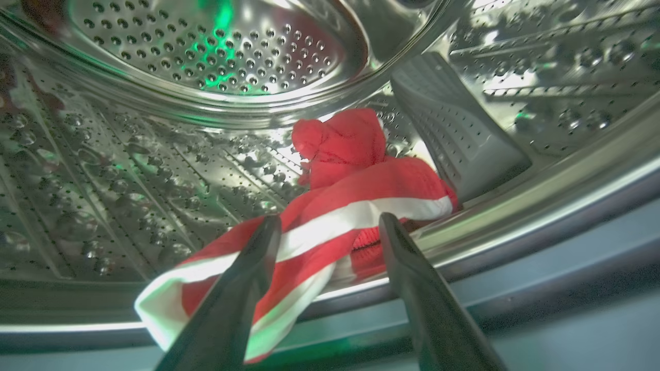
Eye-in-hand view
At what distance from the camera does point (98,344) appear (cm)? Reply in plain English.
The distance from the camera to point (98,344) is 12.1 centimetres.
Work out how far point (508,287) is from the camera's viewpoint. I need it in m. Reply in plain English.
Relative to the camera, point (508,287) sits at a depth of 0.113 metres.
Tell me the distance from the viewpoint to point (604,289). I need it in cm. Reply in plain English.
From where the picture was taken, point (604,289) is about 9.0 centimetres away.
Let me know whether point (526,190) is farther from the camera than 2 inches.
yep
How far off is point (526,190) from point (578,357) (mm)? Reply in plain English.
From point (578,357) to point (526,190) it is 70 millimetres.
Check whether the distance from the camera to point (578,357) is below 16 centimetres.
yep
